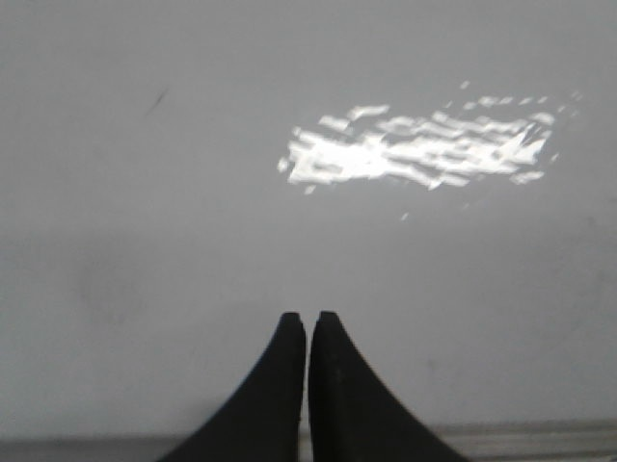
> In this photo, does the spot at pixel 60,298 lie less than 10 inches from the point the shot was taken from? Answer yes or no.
Yes
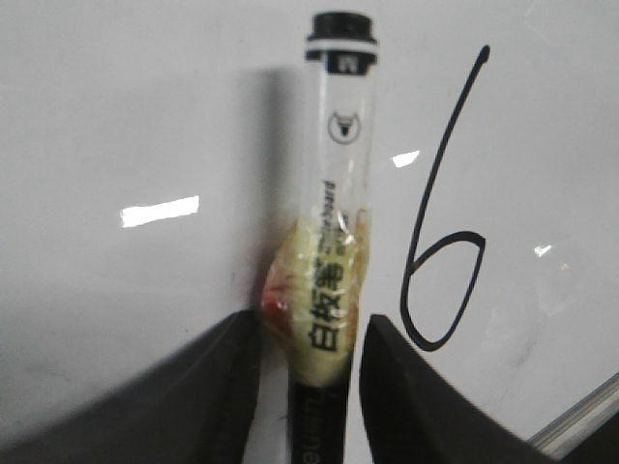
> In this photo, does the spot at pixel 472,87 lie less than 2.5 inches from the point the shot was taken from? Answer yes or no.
No
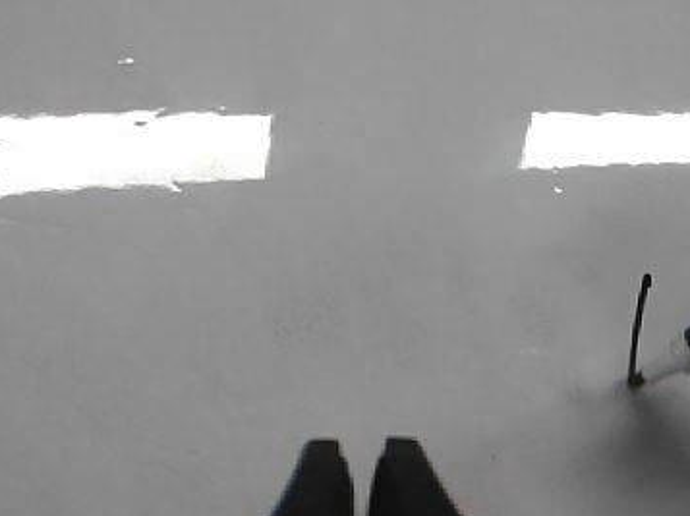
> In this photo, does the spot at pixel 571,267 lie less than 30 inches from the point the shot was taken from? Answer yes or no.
Yes
